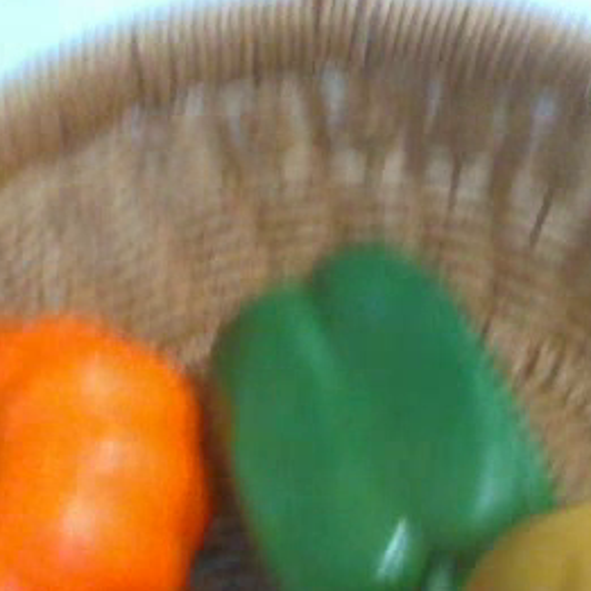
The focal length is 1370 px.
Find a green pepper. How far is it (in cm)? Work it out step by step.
Location: (381, 454)
Opposite edges: (243, 516), (497, 376)
Size in pixels = √((497 − 243)² + (516 − 376)²) = 290 px
Real size ≈ 5.9 cm
Depth = focal length × real size ÷ size in pixels = 1370 × 5.9 ÷ 290 = 27.9 cm
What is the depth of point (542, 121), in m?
0.320
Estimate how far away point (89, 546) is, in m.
0.273
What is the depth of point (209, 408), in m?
0.300
